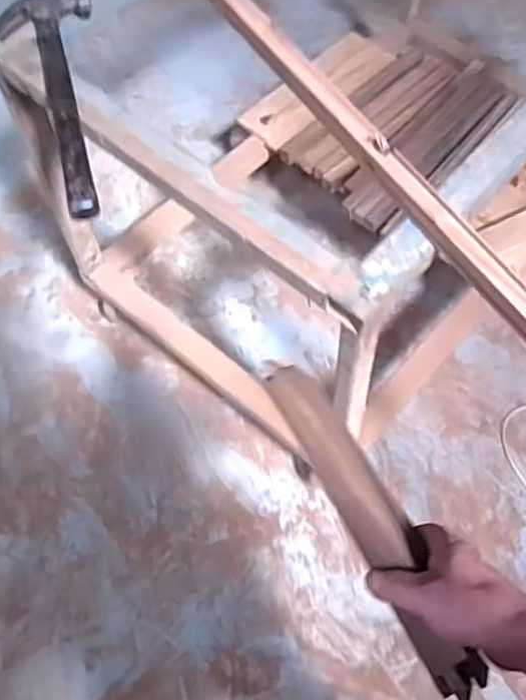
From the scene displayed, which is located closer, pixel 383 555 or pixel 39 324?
pixel 383 555

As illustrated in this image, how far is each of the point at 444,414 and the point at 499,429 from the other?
12.5cm

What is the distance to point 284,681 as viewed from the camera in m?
1.22

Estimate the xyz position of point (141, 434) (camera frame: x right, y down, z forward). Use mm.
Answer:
(-260, 185, 1494)

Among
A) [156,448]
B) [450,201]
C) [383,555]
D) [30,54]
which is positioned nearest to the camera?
[383,555]

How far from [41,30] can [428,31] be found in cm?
119.6

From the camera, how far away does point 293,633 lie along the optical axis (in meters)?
1.26

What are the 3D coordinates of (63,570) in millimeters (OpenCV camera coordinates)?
(-383, 429, 1340)

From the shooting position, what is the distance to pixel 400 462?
1.42 m

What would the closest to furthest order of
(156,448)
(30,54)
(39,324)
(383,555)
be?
1. (383,555)
2. (30,54)
3. (156,448)
4. (39,324)

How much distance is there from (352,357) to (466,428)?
0.71 m

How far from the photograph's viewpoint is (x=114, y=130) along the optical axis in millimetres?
904

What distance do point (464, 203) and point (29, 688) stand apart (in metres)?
1.11

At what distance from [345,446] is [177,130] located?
153.2 cm

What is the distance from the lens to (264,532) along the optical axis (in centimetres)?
137.4

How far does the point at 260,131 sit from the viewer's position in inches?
64.09

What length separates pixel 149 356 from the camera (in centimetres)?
156.6

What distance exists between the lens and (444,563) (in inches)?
18.53

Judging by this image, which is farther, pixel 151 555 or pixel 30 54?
pixel 151 555

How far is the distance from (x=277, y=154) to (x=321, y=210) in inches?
8.51

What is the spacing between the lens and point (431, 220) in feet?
2.59

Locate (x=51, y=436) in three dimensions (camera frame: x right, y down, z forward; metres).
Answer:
(-0.449, 0.187, 1.492)

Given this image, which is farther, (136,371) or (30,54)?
(136,371)
